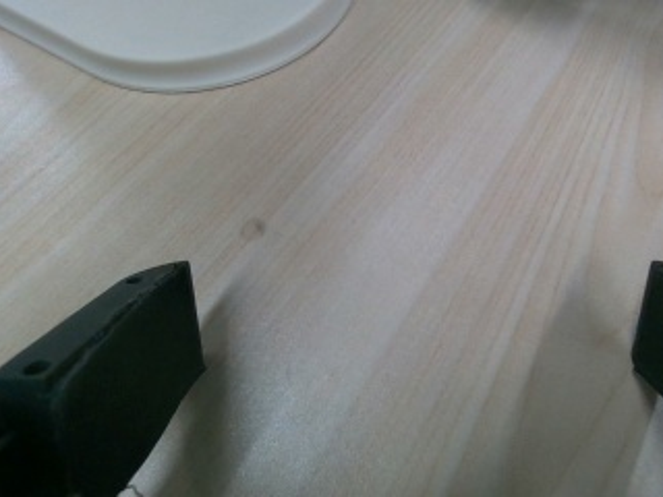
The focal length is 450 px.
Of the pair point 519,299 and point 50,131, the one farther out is point 50,131.
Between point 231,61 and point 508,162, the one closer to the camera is point 508,162.
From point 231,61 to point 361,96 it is 4 cm.
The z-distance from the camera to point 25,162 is 13 cm.
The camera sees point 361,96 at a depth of 13 cm.
